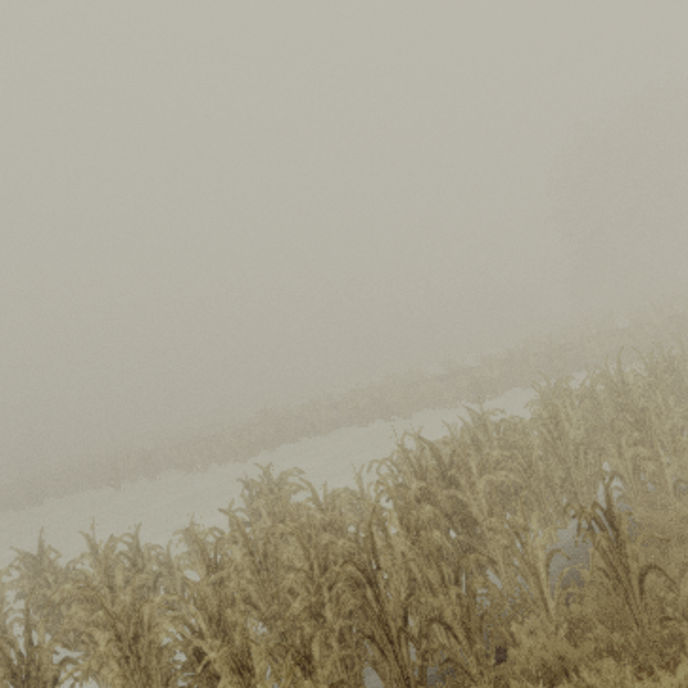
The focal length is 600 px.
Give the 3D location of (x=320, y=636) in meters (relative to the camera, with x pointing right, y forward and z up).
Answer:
(-0.19, 5.35, -2.53)

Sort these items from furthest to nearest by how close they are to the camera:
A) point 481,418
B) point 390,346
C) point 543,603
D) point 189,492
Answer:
point 390,346 → point 189,492 → point 481,418 → point 543,603

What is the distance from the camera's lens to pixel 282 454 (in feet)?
95.2

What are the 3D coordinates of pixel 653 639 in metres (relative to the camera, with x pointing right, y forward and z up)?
(2.59, 5.07, -2.46)

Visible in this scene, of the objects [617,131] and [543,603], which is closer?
[543,603]

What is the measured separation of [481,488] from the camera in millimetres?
7410

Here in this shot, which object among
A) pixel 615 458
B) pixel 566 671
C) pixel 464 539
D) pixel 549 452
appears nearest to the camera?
pixel 566 671

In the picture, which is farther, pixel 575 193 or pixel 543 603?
pixel 575 193

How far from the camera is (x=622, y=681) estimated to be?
4765mm

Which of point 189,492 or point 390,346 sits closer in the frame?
point 189,492

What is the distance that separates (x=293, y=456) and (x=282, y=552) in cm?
2054

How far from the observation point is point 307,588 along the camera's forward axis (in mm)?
5934

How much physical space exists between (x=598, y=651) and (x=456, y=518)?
2.43 m

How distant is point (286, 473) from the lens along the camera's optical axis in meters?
11.4

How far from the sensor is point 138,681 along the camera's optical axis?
5574mm

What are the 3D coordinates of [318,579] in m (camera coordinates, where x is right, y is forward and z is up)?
(-0.23, 5.78, -2.21)

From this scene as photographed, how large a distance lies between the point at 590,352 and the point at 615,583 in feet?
62.1

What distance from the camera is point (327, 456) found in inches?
959

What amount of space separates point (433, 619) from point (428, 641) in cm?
111
